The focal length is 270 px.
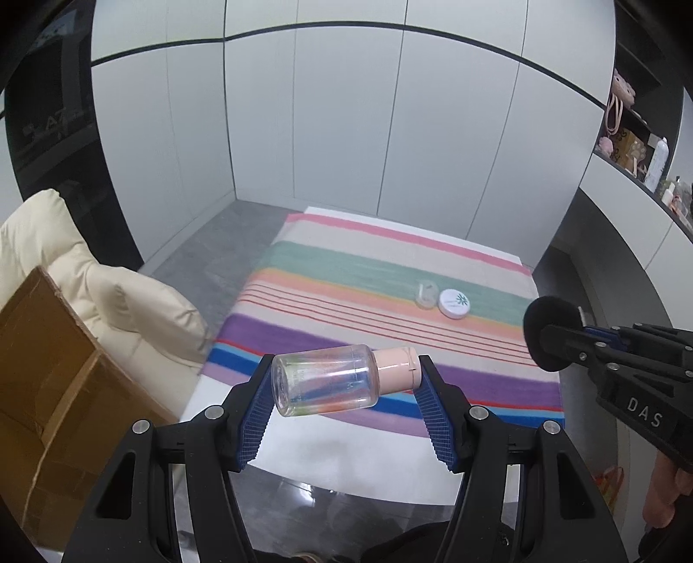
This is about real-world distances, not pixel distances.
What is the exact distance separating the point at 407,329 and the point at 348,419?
0.168 meters

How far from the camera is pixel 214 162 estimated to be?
128.2 cm

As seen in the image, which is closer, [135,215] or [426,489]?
[426,489]

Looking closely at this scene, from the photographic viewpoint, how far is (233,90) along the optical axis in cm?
104.3

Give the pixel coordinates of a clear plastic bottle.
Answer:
(325, 379)

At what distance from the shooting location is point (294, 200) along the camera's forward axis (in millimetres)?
1467

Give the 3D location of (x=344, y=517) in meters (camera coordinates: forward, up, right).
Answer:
(0.523, -0.589, 0.003)

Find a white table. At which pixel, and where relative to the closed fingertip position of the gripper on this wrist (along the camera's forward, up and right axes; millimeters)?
(347,459), offset (140, -159, 4)

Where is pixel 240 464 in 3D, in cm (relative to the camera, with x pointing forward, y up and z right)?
(6.2, -4.9, -3.0)

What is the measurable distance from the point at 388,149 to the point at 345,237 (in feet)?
2.507

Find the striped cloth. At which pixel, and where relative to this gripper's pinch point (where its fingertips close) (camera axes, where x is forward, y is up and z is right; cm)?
[347,277], offset (34.0, 6.4, 0.6)

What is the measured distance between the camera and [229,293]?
1.036 metres

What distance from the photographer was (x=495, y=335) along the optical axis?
401 mm

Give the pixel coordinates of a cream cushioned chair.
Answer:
[108, 286]

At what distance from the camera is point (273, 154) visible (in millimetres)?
1290

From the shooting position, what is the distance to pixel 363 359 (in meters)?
0.103

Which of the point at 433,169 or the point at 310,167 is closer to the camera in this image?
the point at 433,169

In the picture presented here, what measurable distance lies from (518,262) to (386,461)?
545 mm

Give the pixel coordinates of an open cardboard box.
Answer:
(48, 377)

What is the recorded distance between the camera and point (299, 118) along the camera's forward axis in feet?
3.563

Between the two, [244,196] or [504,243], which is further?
[244,196]

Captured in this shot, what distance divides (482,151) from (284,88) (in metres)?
0.957
